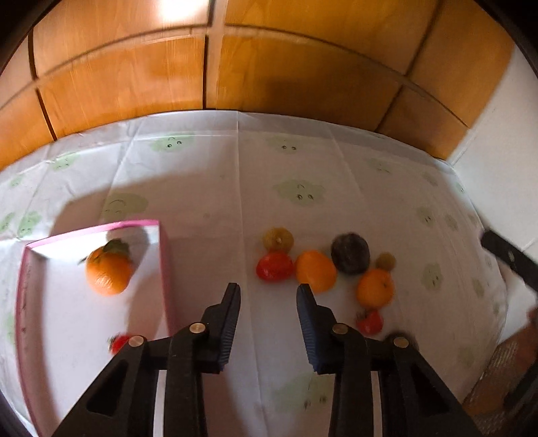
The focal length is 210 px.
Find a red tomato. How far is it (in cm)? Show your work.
Pixel: (275, 266)
Edge pixels: (256, 266), (293, 266)
Size in pixels = 293 − 256 = 37 px
Real size ≈ 3.1 cm
Distance from the camera = focal length × real size / size in pixels = 210 × 3.1 / 37 = 17.6 cm
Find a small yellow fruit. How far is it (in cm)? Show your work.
Pixel: (277, 238)
Edge pixels: (263, 238), (293, 240)
Size in pixels = √((293 − 263)² + (240 − 238)²) = 30 px
Real size ≈ 2.8 cm
Distance from the camera = focal length × real size / size in pixels = 210 × 2.8 / 30 = 19.6 cm
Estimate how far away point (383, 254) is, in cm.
20.5
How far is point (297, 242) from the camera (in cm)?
20.7
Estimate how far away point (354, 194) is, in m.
0.27
